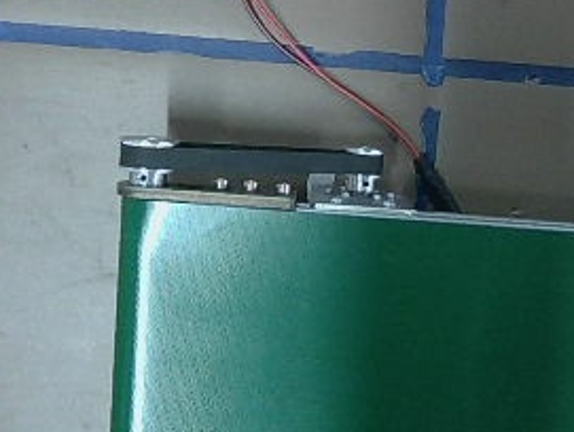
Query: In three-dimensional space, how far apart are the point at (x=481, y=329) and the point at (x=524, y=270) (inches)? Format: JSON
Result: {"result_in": 1.3}
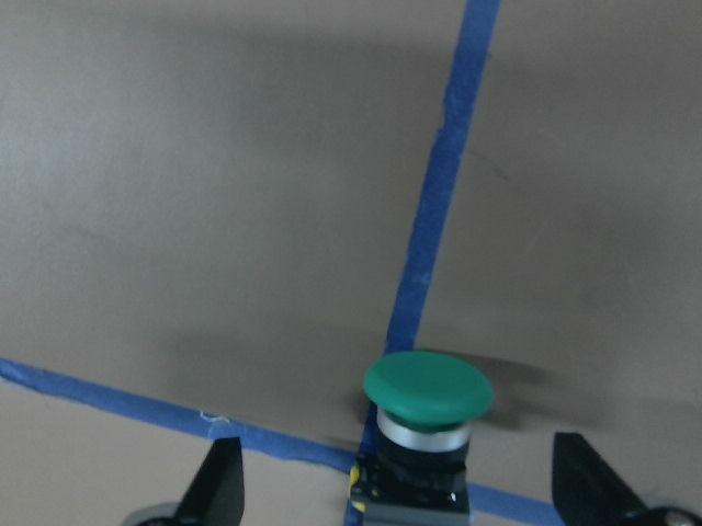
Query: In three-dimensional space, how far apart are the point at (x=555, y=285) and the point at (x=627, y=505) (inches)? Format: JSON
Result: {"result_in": 3.0}
